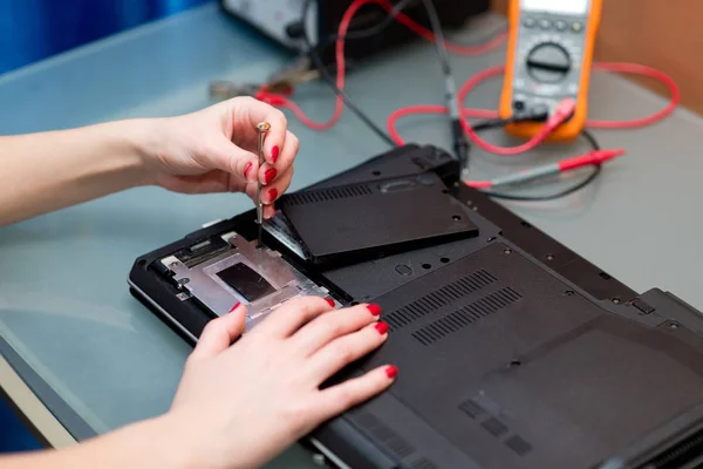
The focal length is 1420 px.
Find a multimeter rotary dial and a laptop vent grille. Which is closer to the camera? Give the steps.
Multimeter rotary dial: at (548, 62), depth ≈ 143.0 cm
Laptop vent grille: at (466, 315), depth ≈ 113.4 cm
Compare the depths: 113.4 < 143.0
Closer to the camera: laptop vent grille
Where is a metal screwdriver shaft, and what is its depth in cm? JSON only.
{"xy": [261, 161], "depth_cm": 120.4}
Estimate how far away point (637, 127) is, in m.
1.463
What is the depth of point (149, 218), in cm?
132.6
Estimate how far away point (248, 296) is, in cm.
116.5
